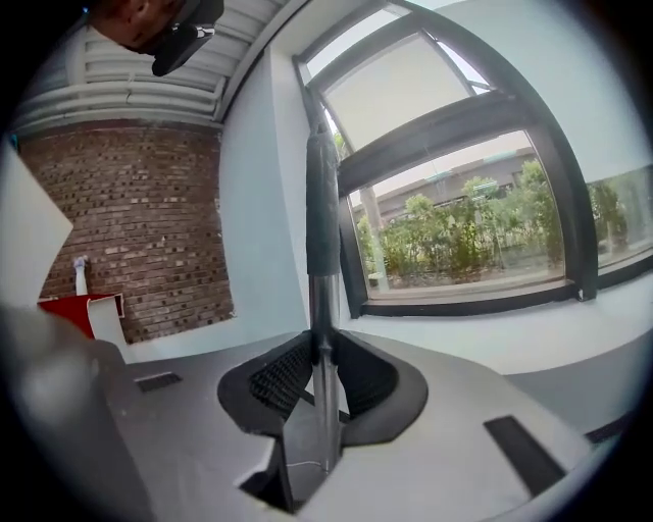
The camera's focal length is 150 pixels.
(1) Any idea how wide the dark grip near (322,237) is? (in centimeters)
Solution: 2.2 centimeters
(2) Please tell me the depth of the dark grip near (322,237) as seen from the camera. (in centimeters)
Solution: 10.3 centimeters
